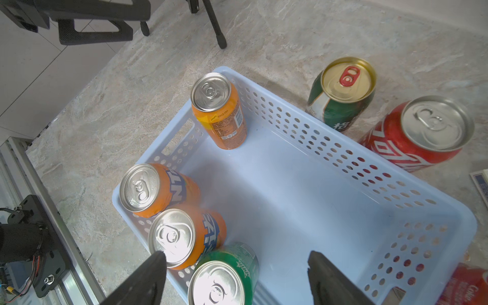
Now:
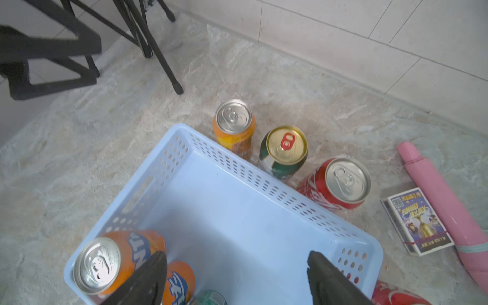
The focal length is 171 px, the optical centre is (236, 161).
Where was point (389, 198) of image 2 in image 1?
[485, 171]
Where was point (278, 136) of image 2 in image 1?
[337, 70]
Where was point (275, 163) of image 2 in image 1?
[330, 103]
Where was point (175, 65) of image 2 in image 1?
[220, 19]
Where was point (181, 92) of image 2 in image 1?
[224, 46]
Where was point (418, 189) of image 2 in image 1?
out of view
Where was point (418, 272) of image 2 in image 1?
out of view
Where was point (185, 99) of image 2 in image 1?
[228, 53]
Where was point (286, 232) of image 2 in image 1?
[331, 197]
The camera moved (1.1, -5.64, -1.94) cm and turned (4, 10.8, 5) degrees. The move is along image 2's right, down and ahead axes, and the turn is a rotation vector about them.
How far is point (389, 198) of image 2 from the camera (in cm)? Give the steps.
In image 1: (485, 171)
Lens distortion: small
With the camera's turn undone = (485, 171) rotated by (-4, -10.8, -5) degrees = (406, 164)
Parallax in y = 164 − 198 = -34 px
Pixels from centre = 164 − 161 = 3 px
Depth = (focal length × move down − pixels from centre × move ahead) ÷ parallax = (171 × (-5.64) − 3 × (-1.94)) ÷ (-34) = (-964.44 − (-5.82)) ÷ (-34) = -958.62 ÷ (-34) = 28.2 cm
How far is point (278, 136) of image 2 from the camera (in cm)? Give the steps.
In image 1: (337, 70)
Lens distortion: small, but non-square pixels can throw off triangulation
Depth ≈ 23.9 cm
